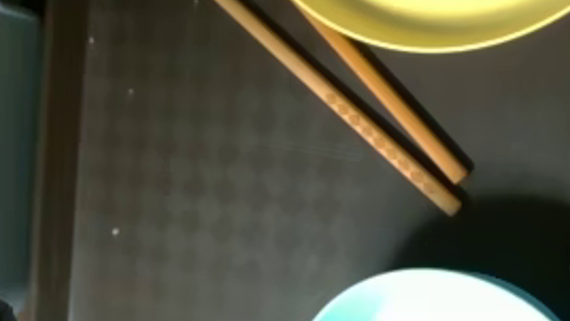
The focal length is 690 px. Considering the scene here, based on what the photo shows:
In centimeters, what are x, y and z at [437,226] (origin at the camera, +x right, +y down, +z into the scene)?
(6.3, 2.7, 28.0)

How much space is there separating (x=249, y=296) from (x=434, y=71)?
0.135 meters

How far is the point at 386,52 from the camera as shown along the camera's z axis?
0.934ft

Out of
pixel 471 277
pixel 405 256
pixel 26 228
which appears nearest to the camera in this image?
pixel 471 277

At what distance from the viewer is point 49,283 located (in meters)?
0.383

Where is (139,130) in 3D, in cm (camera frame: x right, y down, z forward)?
(-7.1, -1.5, 35.2)

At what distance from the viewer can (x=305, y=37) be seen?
0.303 metres

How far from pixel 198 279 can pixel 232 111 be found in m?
0.083

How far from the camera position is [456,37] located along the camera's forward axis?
261mm

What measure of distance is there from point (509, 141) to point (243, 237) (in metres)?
0.131

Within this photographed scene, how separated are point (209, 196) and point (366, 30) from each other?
0.374 ft

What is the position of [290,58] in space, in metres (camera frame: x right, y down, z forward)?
(0.003, -0.045, 0.305)

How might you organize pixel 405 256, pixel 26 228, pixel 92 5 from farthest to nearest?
pixel 26 228 → pixel 92 5 → pixel 405 256

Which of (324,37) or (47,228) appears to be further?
(47,228)

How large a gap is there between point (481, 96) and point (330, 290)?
0.352ft

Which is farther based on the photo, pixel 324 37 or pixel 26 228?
pixel 26 228

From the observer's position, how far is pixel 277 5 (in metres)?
0.308

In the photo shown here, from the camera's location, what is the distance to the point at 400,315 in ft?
0.906

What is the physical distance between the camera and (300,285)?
1.028ft

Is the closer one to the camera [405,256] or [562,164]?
[562,164]

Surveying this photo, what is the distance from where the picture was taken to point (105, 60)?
360 millimetres

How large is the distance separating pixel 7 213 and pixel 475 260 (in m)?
0.246

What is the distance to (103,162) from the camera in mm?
365
